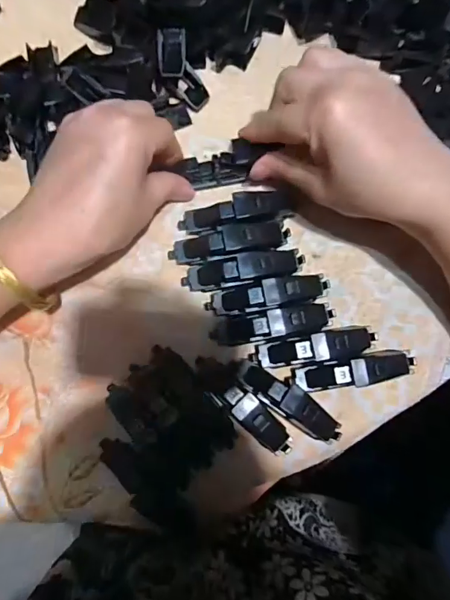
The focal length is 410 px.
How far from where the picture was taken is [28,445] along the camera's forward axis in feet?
0.877

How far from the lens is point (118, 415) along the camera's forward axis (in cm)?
26.9

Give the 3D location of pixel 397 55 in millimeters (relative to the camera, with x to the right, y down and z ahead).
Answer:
(121, -173, 301)

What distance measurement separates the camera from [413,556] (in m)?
0.418

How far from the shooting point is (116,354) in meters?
0.277

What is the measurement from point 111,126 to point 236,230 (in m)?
0.099

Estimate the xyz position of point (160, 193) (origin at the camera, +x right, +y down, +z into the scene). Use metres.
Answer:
(-0.041, -0.068, 0.259)

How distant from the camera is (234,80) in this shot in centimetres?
30.9

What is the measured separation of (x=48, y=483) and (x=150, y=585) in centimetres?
9.3

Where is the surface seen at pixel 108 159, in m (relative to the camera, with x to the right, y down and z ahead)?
(-0.061, -0.074, 0.213)

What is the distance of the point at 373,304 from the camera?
0.290 m

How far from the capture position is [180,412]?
0.891 feet

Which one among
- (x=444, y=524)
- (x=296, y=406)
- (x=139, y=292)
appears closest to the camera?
(x=296, y=406)

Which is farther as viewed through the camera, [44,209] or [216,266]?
[216,266]

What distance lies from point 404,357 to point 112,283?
205 millimetres

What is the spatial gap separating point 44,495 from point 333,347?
0.216 m

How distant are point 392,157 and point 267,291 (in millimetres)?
103

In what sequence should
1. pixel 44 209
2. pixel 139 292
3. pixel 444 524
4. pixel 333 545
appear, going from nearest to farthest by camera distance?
pixel 44 209 < pixel 139 292 < pixel 333 545 < pixel 444 524

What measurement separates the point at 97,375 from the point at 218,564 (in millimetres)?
146

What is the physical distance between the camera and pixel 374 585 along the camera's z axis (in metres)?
0.307

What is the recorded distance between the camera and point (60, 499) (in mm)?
263

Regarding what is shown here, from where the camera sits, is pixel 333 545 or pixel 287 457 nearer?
pixel 287 457

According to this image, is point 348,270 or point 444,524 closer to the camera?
point 348,270
